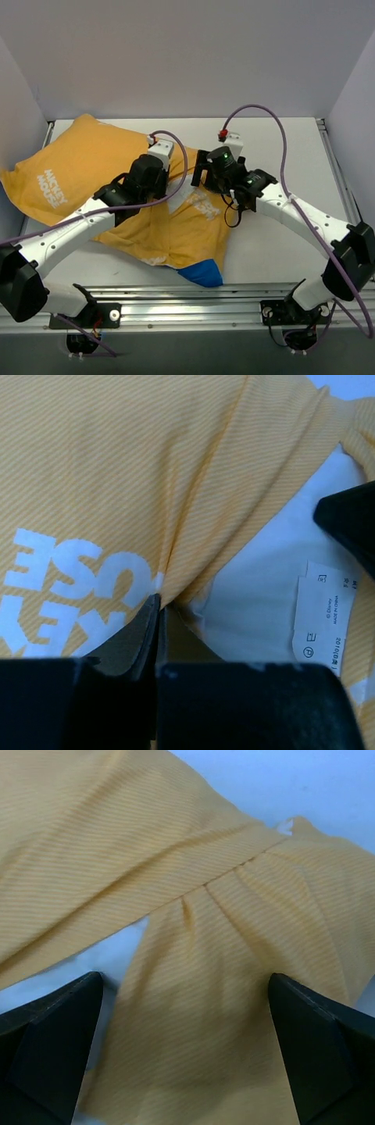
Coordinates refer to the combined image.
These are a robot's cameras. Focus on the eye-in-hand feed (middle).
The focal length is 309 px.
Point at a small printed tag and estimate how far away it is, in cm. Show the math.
Location: (323, 619)
Edge pixels: (295, 613), (348, 623)
Span in the image = √((348 − 295)² + (623 − 613)²) = 54 px
Physical span ≈ 2.7 cm
Depth = focal length × physical span ÷ span in the image = 309 × 2.7 ÷ 54 = 15.5 cm
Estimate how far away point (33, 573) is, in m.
0.13
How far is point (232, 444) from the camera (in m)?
0.15
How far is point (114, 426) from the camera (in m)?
0.14
